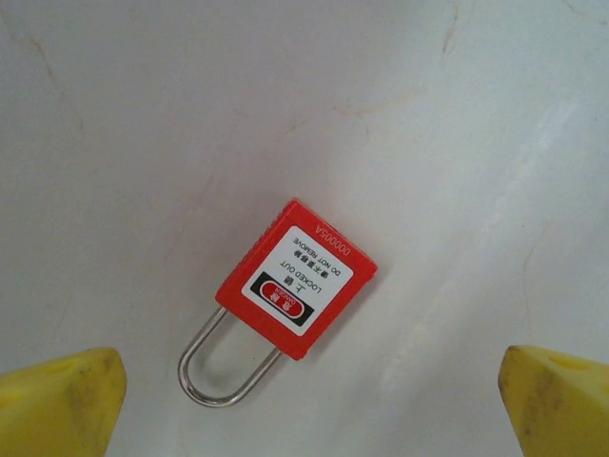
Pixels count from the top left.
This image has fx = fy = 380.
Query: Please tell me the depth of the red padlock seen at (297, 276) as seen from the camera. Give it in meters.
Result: Depth: 0.129 metres.
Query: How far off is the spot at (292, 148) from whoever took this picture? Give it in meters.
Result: About 0.142 metres from the camera.
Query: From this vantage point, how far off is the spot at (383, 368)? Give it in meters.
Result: 0.156 metres, roughly.
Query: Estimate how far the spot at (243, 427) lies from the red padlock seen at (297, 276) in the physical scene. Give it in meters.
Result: I get 0.078 metres.
